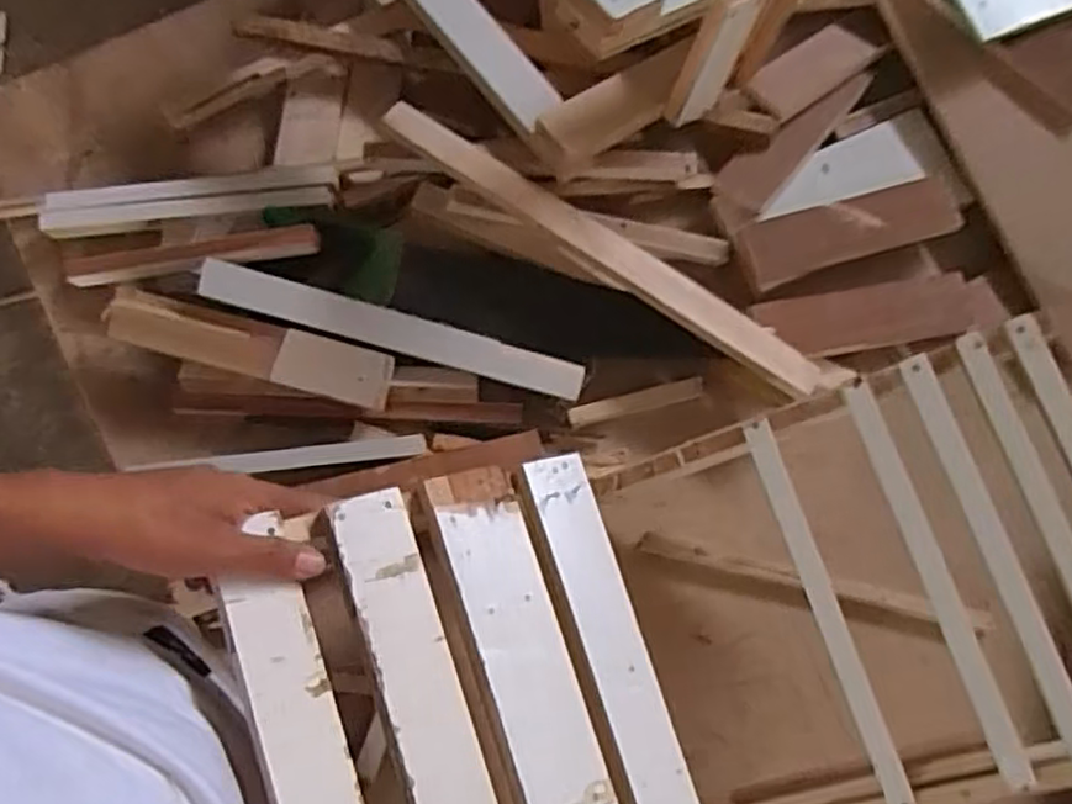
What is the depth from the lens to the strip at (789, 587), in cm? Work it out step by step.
Edge pixels: (629, 546), (990, 630)
Physical size across the line of sight ~ 31.0 cm
Apparent size = sqrt((990 - 629)**2 + (630 - 546)**2) = 371 px
Focal length ~ 840 px
Distance = focal length * physical size / apparent size = 840 * 31.0 / 371 = 70.2 cm
